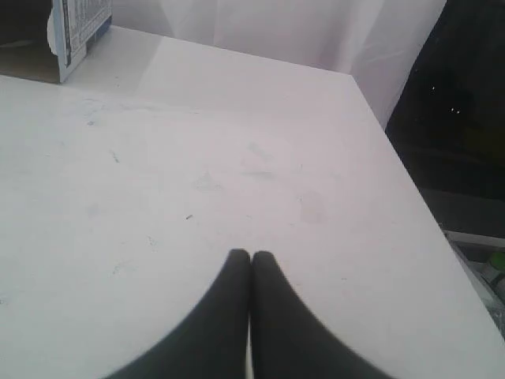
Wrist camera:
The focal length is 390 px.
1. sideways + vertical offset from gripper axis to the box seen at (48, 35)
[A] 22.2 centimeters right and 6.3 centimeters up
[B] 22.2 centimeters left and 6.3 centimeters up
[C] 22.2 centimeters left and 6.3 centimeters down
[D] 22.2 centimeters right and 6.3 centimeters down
B
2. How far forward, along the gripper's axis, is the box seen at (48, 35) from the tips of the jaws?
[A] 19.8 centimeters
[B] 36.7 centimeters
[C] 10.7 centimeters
B
